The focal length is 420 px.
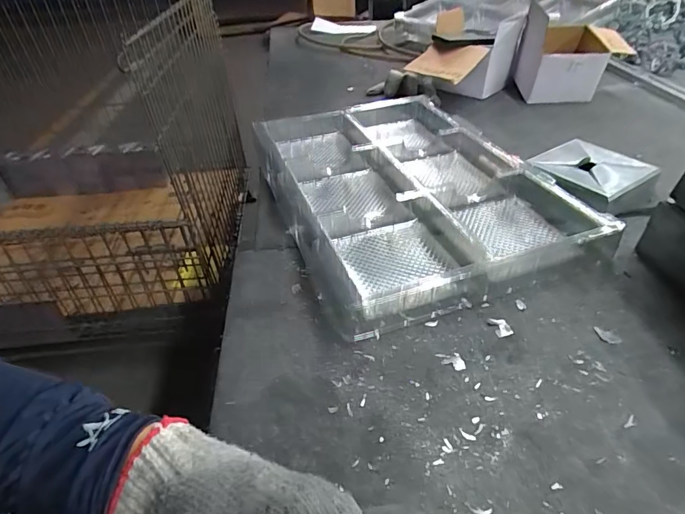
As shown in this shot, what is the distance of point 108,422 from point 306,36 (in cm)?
125.5

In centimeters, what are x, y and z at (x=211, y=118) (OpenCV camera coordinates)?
(-56.3, -59.6, 181.6)

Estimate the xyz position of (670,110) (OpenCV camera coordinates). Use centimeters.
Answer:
(55.8, -24.8, 71.9)

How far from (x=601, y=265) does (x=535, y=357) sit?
0.166 m

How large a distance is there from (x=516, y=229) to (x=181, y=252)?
2.816 ft

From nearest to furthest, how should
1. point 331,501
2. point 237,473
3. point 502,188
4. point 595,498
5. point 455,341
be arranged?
point 331,501
point 237,473
point 595,498
point 455,341
point 502,188

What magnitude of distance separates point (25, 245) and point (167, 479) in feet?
3.702

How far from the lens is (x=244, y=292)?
472 millimetres

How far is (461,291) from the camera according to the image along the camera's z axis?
0.448 m

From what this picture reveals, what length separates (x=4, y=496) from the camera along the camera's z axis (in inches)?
10.43

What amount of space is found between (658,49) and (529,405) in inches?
40.73

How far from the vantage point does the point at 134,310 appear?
1.284 m

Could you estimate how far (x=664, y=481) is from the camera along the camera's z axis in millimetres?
305

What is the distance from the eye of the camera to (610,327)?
41.4 cm

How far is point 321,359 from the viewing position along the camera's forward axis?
1.313 feet

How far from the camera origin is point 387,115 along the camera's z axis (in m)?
0.788

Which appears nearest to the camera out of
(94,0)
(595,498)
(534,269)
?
(595,498)

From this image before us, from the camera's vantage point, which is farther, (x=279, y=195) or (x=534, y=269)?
(x=279, y=195)

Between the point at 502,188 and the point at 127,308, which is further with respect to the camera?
the point at 127,308

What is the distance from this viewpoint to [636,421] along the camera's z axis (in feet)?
1.117

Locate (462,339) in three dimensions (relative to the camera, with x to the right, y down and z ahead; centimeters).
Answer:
(11.7, 8.1, 41.2)

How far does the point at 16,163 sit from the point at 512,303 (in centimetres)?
225.9

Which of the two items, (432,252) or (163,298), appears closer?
(432,252)
